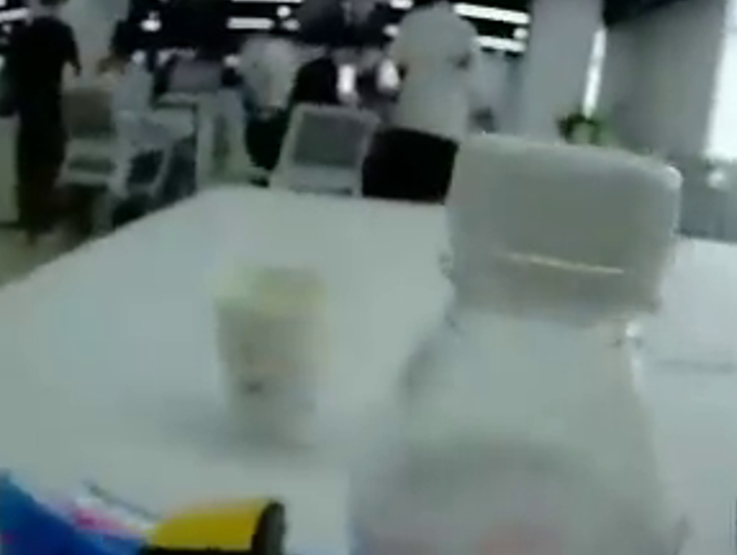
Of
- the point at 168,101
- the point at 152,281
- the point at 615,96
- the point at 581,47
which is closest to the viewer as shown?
the point at 152,281

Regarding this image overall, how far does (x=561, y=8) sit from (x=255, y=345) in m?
5.937

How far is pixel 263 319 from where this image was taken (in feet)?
0.858

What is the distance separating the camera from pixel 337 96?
2547 millimetres

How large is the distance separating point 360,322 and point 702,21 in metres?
5.149

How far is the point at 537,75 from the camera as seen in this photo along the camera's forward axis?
5.204m

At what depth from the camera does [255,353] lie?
26.7cm

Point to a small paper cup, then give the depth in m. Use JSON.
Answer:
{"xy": [276, 345], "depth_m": 0.265}

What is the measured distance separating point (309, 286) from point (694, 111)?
16.238 ft

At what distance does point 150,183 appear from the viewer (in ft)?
8.949

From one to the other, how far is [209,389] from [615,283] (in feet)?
1.012

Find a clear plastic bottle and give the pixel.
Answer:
(507, 494)

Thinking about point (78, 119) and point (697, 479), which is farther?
point (78, 119)

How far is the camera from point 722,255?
2.763 feet

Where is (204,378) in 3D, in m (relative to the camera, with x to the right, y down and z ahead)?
(-0.112, 0.066, 0.349)

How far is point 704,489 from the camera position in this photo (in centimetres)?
24.1

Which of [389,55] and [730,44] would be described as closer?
[389,55]

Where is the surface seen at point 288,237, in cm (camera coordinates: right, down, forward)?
(-10.7, -5.2, 71.7)

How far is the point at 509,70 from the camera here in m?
5.252
